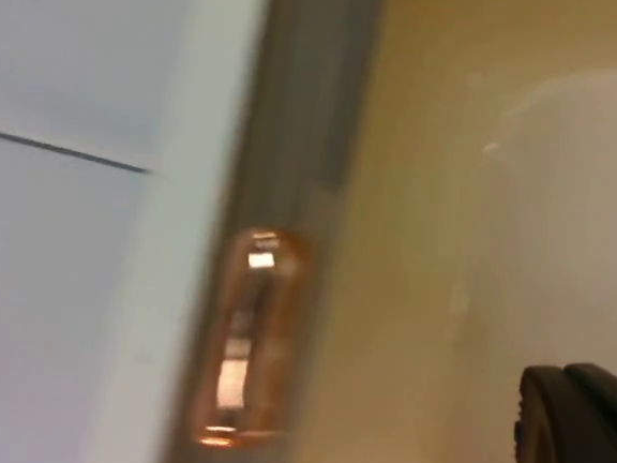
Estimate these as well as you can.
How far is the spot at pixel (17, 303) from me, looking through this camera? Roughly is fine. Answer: 0.39 m
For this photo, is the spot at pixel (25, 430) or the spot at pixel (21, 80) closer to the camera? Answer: the spot at pixel (21, 80)
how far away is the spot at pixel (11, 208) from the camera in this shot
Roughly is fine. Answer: 0.36 m
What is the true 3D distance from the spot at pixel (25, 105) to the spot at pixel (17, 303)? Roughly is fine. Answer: 0.12 m
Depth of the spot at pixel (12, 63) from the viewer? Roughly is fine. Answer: 0.34 m
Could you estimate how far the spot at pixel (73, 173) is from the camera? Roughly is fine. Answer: 0.38 m
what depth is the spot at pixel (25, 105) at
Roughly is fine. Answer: 0.35 m
